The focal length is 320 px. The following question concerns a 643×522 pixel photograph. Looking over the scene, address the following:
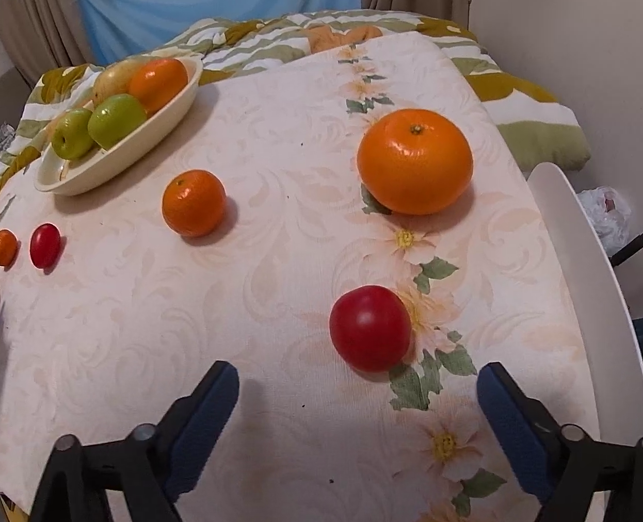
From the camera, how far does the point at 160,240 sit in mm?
175

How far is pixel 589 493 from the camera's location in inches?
1.31

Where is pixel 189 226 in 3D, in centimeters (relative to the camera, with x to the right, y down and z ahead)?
(-7.0, -1.9, 15.7)

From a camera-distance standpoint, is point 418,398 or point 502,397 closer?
point 502,397

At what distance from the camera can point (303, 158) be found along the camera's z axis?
0.195 metres

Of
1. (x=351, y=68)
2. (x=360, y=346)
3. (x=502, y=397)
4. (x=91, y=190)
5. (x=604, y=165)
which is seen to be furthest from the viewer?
(x=604, y=165)

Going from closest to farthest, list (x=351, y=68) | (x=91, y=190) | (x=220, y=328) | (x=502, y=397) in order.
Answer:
(x=502, y=397)
(x=220, y=328)
(x=91, y=190)
(x=351, y=68)

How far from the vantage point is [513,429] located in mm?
69

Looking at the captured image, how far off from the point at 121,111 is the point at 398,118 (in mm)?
209

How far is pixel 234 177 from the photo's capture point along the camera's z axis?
0.194 m

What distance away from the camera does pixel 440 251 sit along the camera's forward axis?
5.79 inches

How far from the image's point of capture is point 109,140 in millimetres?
197

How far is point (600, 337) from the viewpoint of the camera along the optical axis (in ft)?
0.293

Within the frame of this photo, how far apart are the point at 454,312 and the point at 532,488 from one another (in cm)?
8.6

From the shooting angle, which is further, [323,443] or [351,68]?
[351,68]

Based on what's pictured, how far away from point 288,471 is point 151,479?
7.0cm

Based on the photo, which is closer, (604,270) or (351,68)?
(604,270)

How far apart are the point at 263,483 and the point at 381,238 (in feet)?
0.411

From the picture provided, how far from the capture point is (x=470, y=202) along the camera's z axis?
0.155 m

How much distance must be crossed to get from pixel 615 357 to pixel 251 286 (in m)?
0.166

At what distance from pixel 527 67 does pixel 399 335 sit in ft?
3.249

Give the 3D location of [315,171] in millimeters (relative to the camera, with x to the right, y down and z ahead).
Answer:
(-4, -54, 187)

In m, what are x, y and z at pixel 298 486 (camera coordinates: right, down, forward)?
(-0.012, 0.087, 0.101)
